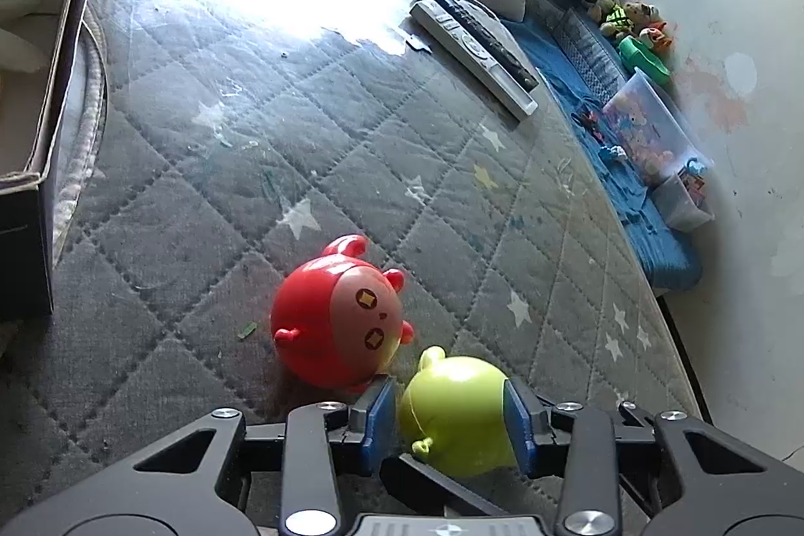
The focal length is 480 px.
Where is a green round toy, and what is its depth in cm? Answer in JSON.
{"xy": [457, 423], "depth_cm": 15.6}
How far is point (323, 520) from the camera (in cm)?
6.3
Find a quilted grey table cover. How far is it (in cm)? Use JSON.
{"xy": [332, 128], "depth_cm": 26.5}
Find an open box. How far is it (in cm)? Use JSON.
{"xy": [72, 45], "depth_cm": 9.8}
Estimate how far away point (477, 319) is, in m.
0.265
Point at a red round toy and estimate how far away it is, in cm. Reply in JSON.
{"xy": [332, 327], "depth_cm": 14.9}
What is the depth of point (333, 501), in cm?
6.8
